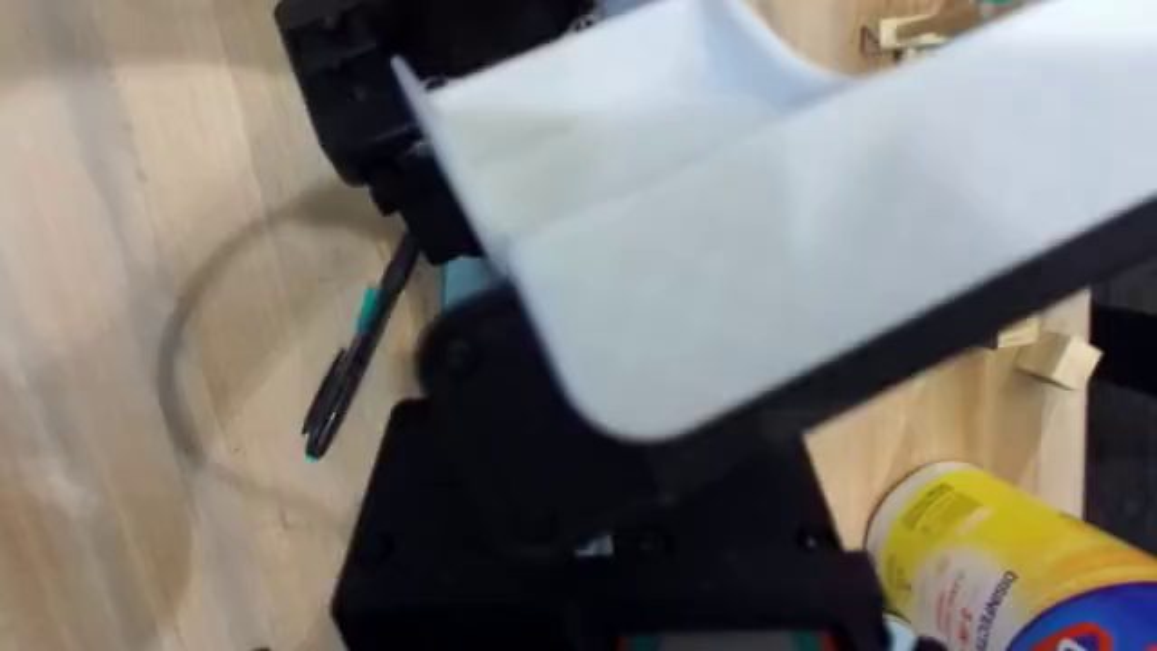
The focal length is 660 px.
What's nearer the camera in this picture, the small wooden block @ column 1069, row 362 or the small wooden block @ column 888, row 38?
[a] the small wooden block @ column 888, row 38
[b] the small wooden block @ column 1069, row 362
[a]
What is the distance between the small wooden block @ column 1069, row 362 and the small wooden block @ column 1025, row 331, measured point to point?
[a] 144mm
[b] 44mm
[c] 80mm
[b]
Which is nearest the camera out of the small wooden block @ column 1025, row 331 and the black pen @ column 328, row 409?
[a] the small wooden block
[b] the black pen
[b]
